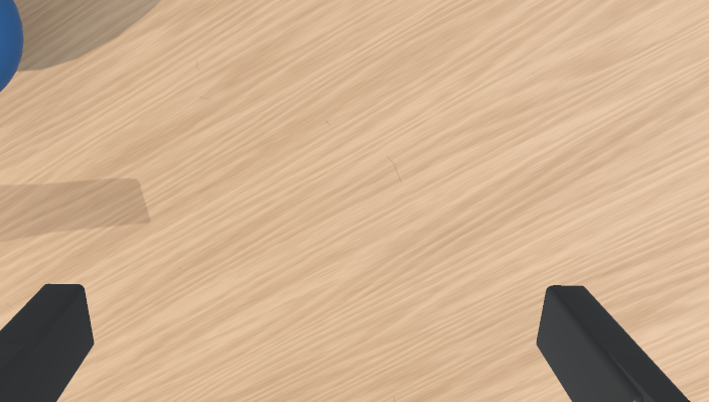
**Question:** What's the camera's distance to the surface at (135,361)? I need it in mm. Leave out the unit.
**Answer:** 236

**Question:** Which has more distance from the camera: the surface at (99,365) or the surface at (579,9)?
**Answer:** surface at (99,365)

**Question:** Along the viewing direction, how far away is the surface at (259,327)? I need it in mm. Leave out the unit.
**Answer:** 232

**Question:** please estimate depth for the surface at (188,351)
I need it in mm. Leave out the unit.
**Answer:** 235

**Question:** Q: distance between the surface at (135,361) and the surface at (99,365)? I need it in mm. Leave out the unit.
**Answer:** 18

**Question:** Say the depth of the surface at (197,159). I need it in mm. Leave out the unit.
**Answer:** 217

